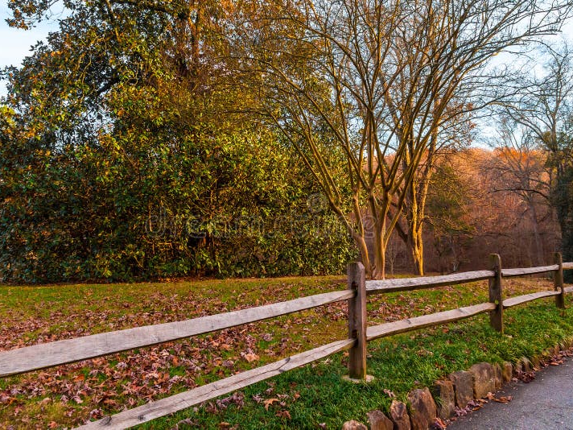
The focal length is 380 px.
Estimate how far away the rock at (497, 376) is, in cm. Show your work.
Opposite edges: (496, 363), (499, 389)
Physical size: about 35.1 cm
Size in pixels = sqrt((499 - 496)^2 + (389 - 363)^2) = 26 px
Depth = focal length * physical size / size in pixels = 380 * 35.1 / 26 = 513.0 cm
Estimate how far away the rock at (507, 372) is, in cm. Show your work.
Opposite edges: (506, 361), (506, 383)
Physical size: about 30.7 cm
Size in pixels = 383 - 361 = 22 px
Depth = focal length * physical size / size in pixels = 380 * 30.7 / 22 = 530.3 cm
